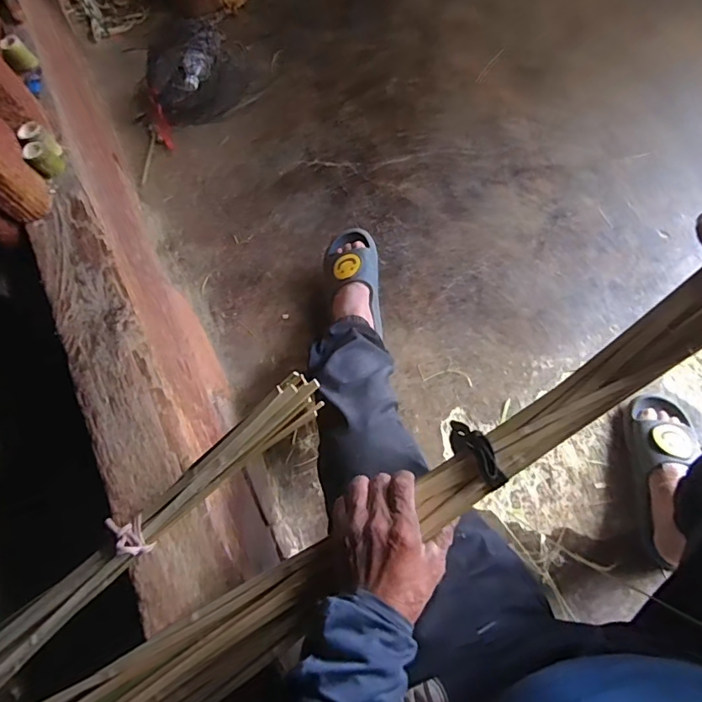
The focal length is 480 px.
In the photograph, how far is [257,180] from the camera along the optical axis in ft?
3.679

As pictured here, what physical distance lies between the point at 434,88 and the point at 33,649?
51.84 inches

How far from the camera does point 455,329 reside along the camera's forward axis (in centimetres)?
94.1

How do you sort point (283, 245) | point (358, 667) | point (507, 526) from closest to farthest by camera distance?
point (358, 667) → point (507, 526) → point (283, 245)

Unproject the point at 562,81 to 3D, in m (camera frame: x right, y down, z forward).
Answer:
(0.536, -0.686, 1.151)

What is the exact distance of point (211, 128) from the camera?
3.843 ft

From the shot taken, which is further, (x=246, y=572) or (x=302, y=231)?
(x=302, y=231)

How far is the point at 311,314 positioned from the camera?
0.965 metres

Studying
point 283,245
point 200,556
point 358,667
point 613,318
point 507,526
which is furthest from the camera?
point 283,245

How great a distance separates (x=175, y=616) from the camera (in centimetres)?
54.8

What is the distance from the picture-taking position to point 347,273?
0.901 meters

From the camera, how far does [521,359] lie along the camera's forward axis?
90.5cm

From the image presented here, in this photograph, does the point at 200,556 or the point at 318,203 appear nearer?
the point at 200,556

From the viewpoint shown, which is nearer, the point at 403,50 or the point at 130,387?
the point at 130,387

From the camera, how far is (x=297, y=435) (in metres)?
0.886

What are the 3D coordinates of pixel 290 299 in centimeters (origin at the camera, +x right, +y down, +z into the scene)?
(-12.4, -10.9, 98.9)

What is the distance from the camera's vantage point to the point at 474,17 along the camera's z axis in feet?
4.199

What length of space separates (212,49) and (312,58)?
263 millimetres

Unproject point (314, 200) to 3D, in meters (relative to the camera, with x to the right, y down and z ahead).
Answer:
(-0.083, -0.349, 1.084)

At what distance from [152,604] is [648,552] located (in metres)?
0.696

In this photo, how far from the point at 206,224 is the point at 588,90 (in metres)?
0.979

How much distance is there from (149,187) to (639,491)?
118.1 centimetres

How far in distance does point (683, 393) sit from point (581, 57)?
34.60 inches
